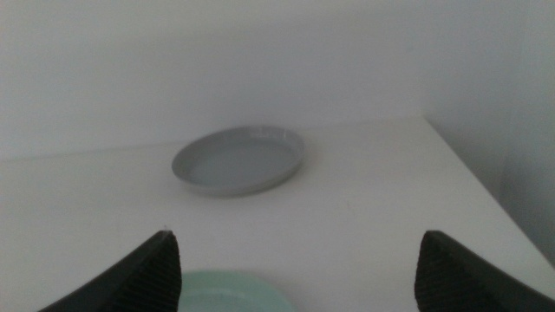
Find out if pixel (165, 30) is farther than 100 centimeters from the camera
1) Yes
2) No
2) No
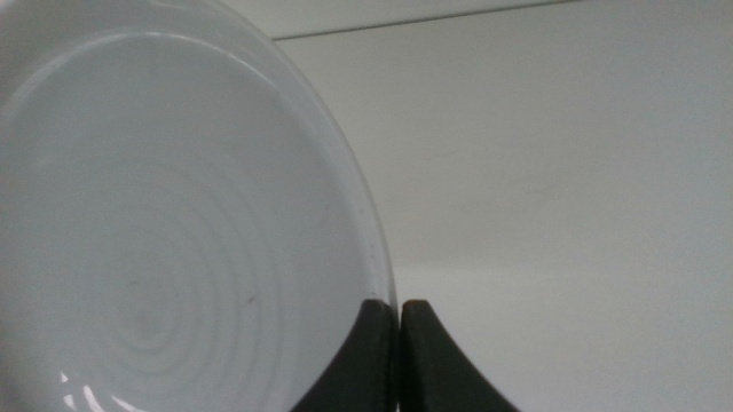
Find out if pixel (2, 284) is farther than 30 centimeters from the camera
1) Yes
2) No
2) No
